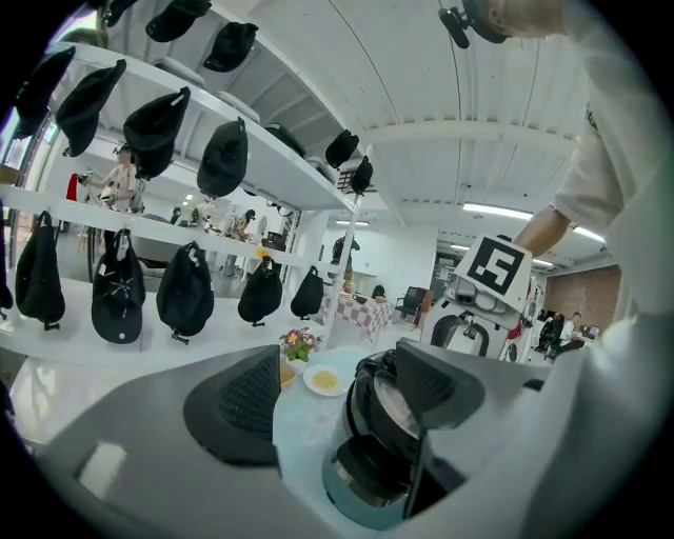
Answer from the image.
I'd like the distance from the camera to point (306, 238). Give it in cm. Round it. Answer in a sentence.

It's 135 cm away.

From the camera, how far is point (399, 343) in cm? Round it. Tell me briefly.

9 cm from the camera.

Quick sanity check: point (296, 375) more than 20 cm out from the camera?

Yes.

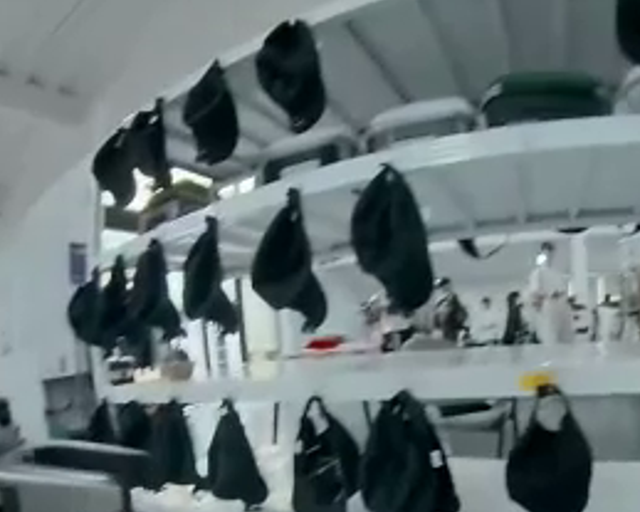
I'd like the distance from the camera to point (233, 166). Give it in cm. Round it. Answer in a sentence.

It's 183 cm away.

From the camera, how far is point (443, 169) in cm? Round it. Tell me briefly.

70 cm from the camera.

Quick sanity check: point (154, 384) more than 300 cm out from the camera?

No.

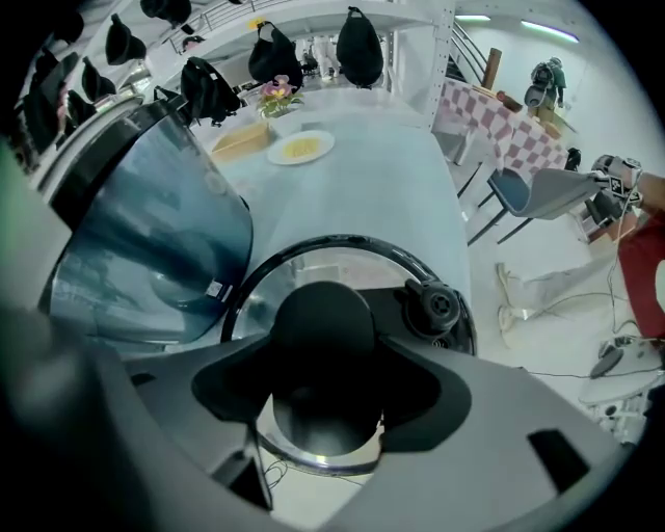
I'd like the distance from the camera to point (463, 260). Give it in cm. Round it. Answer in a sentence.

It's 17 cm away.

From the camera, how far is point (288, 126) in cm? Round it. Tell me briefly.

31 cm from the camera.

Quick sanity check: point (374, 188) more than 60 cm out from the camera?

No.

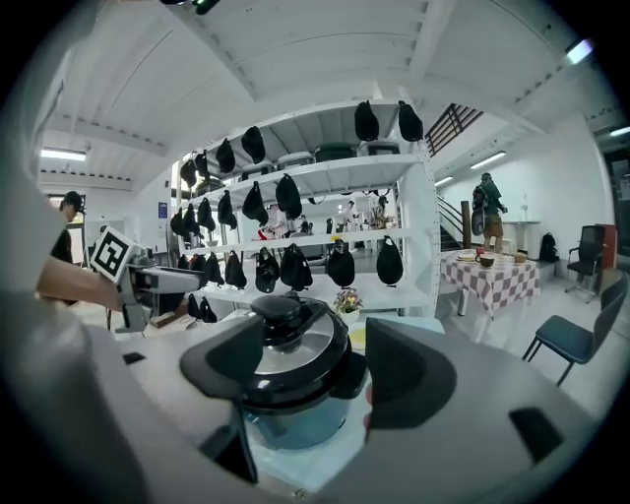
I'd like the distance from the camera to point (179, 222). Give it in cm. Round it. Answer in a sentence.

It's 101 cm away.

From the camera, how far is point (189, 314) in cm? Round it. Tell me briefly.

110 cm from the camera.

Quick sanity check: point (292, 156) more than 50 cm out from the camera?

Yes.

